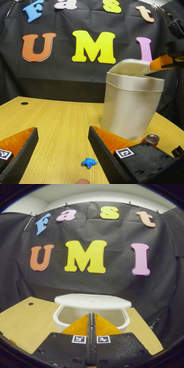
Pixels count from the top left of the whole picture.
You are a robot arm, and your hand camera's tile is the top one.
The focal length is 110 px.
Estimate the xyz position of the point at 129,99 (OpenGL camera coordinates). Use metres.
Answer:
(0.117, -0.027, -0.310)

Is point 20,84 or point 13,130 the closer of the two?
point 13,130

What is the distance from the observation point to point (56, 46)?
26.97 inches

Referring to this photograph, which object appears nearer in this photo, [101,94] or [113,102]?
[113,102]

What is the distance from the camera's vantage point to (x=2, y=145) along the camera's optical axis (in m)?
0.065

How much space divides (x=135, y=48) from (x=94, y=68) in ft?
1.413

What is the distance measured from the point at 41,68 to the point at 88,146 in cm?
66.3

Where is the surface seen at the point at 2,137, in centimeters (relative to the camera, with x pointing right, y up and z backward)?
(-30.9, -20.5, -23.9)

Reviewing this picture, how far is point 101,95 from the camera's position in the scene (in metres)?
0.809

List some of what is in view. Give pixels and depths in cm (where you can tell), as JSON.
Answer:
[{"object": "white desktop bin", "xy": [128, 109], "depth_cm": 32.1}, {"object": "wooden table", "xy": [52, 119], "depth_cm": 46.7}, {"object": "small blue crumpled paper", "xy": [89, 162], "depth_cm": 23.4}, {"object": "red pop can", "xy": [151, 139]}]

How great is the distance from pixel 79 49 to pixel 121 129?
0.673 meters

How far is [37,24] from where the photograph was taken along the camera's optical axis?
614 millimetres

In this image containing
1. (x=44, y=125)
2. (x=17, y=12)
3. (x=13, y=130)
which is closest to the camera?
(x=13, y=130)

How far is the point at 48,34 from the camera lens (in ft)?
2.148

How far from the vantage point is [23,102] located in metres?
0.582

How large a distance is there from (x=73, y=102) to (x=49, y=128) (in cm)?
36.2

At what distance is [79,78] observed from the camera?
75.3 cm

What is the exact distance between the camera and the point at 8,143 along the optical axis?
0.073 metres
